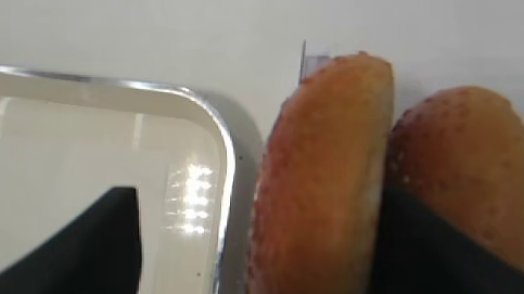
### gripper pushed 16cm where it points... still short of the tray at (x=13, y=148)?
no

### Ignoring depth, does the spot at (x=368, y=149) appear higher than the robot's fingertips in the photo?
yes

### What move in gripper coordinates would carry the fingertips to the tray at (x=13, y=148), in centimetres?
left: 10.7cm; down: 3.4cm; forward: 11.0cm

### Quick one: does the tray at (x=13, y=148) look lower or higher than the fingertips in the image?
higher

